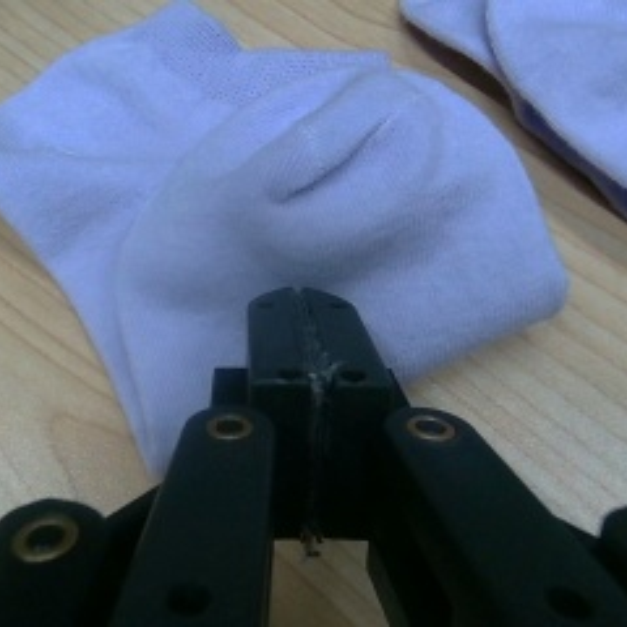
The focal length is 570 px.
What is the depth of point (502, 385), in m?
0.113
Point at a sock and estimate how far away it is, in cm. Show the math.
Location: (353, 189)
Endpoints: (118, 314), (520, 172)
Size in the image = √((520 − 118)² + (314 − 172)²) = 426 px
Actual size ≈ 7.1 cm
Depth = focal length × actual size / size in the image = 570 × 7.1 / 426 = 9.5 cm
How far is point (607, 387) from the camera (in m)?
0.112
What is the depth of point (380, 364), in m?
0.078
